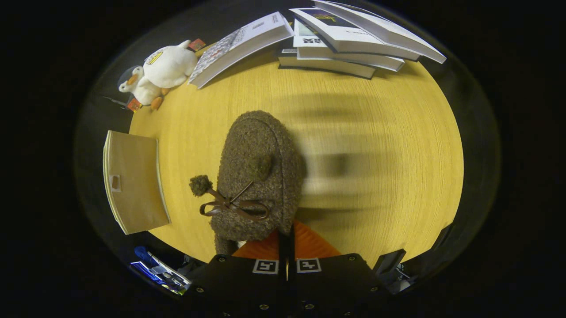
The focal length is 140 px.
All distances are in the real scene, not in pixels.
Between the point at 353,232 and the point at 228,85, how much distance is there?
38.0 cm

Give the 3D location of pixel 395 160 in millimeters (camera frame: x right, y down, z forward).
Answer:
(163, -8, 175)

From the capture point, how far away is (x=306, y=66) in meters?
0.194

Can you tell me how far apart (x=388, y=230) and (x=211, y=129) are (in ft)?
1.236

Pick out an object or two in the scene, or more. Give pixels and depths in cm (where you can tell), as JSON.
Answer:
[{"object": "beige storage box", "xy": [133, 181]}, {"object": "brown fuzzy shoe", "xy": [259, 177], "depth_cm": 11.9}, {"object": "white plush duck", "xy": [161, 72]}, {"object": "yellow wooden table", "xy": [375, 145], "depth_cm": 18.3}]

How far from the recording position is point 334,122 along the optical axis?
19.5 centimetres

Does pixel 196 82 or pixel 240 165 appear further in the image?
pixel 196 82

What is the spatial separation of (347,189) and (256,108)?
7.99 inches

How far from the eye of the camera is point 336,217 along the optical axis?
19.3cm

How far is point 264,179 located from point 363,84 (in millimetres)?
234

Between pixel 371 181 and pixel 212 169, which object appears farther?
pixel 212 169

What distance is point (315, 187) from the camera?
20.0 centimetres

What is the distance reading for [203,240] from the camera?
24.4 centimetres

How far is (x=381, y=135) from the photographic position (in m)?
0.180

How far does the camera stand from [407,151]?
0.170 meters

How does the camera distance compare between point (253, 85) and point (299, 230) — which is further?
point (253, 85)

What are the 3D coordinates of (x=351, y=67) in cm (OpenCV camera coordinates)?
(10.2, -17.7, 16.3)

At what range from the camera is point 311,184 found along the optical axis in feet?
0.661
